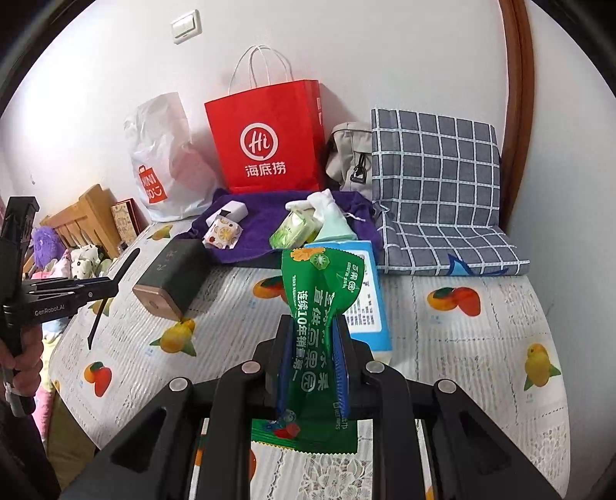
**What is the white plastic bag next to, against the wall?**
A red paper bag

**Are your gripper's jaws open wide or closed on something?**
My jaws are closed on something.

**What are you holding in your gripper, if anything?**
I am holding a green packet with white writing on it.

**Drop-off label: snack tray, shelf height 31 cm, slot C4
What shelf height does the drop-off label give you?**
The label gives a shelf height of 31 cm.

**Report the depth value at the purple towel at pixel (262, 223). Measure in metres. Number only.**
0.469

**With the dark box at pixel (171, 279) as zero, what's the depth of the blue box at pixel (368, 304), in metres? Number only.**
-0.058

